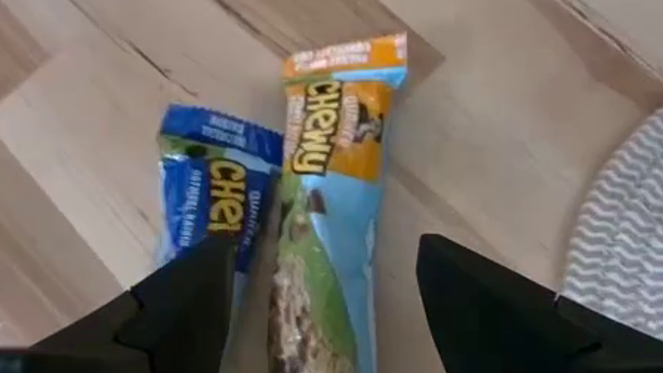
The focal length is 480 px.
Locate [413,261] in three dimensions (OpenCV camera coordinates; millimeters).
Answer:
(25, 23, 154)

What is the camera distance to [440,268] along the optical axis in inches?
3.82

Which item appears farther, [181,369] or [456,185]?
[456,185]

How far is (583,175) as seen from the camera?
0.527 feet

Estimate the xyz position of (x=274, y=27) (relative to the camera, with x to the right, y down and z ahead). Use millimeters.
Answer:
(-20, -56, 167)

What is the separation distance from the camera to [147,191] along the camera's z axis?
0.509 feet

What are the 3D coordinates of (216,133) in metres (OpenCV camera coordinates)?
(-0.036, -0.016, 0.147)

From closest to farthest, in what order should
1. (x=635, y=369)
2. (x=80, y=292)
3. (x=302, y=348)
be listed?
1. (x=635, y=369)
2. (x=302, y=348)
3. (x=80, y=292)

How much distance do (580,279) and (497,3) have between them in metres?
0.096

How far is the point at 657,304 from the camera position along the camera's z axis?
0.151m

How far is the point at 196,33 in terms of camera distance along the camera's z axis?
166 millimetres

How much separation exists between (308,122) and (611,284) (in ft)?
0.341

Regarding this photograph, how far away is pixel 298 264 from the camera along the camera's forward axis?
12.7cm

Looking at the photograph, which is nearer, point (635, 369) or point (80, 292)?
point (635, 369)

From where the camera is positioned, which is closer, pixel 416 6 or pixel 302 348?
pixel 302 348

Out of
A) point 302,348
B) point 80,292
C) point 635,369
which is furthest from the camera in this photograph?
point 80,292

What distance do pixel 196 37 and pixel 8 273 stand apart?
101 mm

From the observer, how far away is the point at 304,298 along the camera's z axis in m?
0.124

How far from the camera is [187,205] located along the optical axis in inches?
5.37

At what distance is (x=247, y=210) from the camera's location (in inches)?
5.65

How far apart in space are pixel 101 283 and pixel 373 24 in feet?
0.415

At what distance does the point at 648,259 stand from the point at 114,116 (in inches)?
7.00

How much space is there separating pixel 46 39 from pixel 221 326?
137 mm
